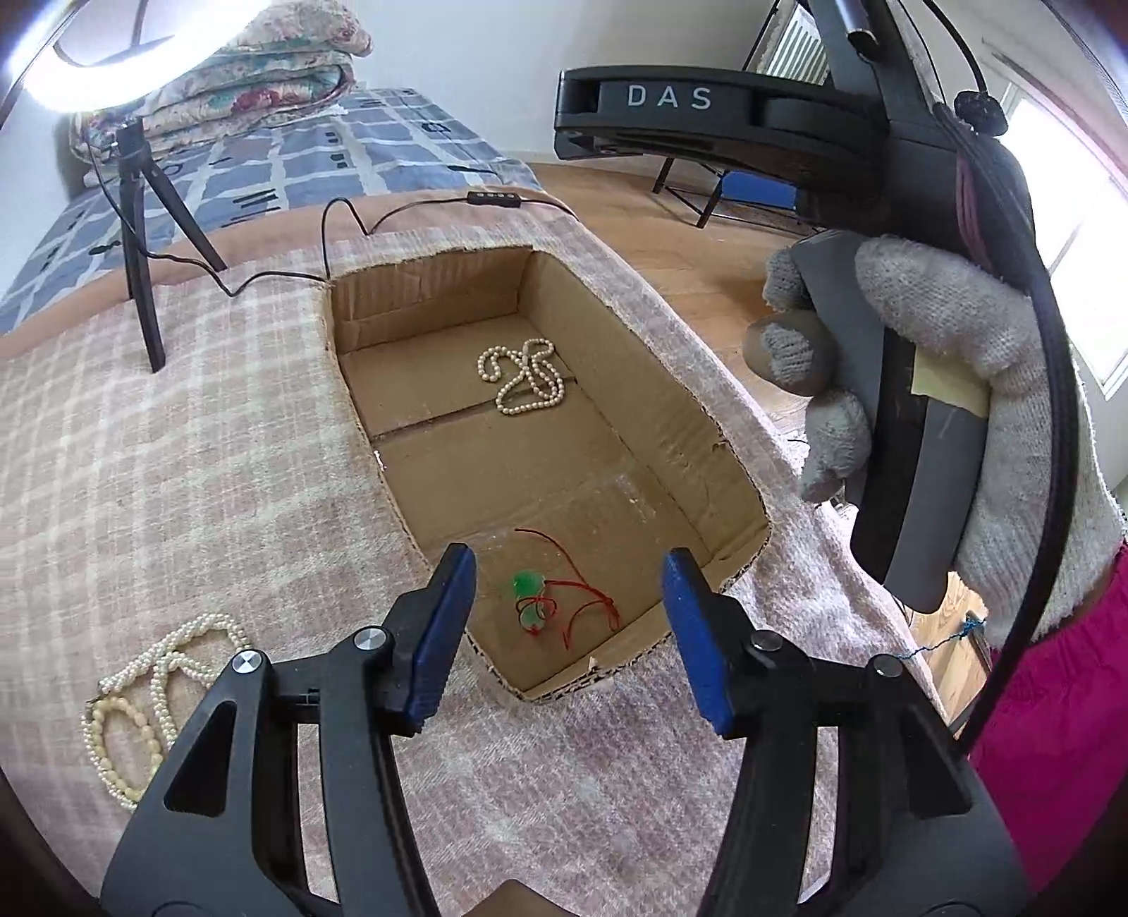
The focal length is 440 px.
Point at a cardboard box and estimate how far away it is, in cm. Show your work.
Pixel: (624, 472)
Edges: (402, 516), (665, 369)
Size in pixels = √((665 - 402)² + (516 - 369)²) = 301 px
True size ≈ 17.7 cm
Depth = focal length · true size / size in pixels = 440 · 17.7 / 301 = 25.9 cm
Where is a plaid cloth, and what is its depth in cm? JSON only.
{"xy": [225, 482], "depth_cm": 19.7}
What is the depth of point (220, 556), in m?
0.174
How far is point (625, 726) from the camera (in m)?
0.187
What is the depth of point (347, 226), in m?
0.374
